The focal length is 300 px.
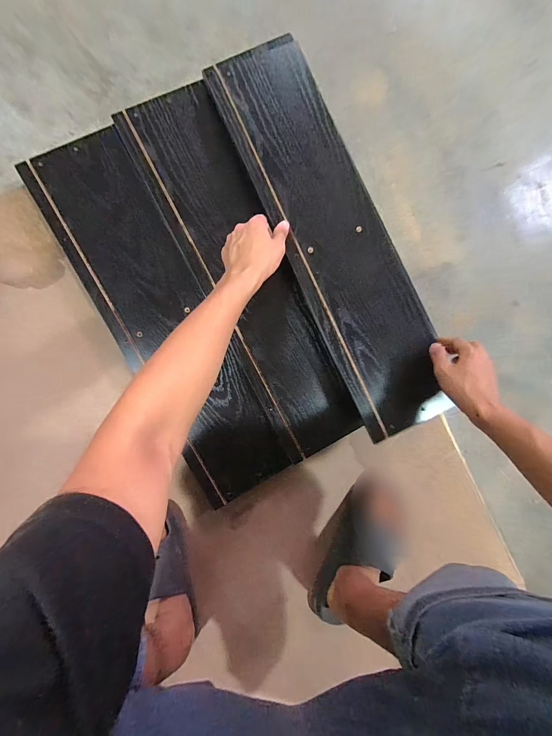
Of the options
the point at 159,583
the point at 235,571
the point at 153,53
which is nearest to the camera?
the point at 159,583

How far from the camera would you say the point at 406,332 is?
0.513 m

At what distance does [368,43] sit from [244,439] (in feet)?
3.238

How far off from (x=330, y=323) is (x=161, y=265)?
316mm

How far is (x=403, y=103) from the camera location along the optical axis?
72.3 cm

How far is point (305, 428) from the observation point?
1.815 feet

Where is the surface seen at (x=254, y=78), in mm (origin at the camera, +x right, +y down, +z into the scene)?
(-37, -490, 505)

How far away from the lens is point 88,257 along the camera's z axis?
0.514 meters

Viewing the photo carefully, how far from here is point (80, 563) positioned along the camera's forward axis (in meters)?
0.153

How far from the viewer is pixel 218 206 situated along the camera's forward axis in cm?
52.7

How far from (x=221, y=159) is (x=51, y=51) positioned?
51.2cm

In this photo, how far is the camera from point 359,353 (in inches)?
19.98

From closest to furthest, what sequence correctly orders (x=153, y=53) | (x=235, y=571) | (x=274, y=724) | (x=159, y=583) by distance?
(x=274, y=724) → (x=159, y=583) → (x=235, y=571) → (x=153, y=53)

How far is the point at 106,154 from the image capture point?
20.16 inches

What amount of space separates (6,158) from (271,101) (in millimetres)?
591

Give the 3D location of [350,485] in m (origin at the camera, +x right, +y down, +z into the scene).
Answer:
(0.149, 0.236, 0.601)

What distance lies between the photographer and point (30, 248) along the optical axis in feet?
1.735

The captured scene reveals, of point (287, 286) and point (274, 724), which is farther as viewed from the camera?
point (287, 286)

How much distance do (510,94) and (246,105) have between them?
0.698 m

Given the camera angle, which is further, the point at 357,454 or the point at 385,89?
the point at 385,89

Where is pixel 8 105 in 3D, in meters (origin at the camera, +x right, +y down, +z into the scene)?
(-0.575, -0.564, 0.642)

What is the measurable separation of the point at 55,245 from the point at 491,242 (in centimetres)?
95.9

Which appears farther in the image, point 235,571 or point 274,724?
point 235,571
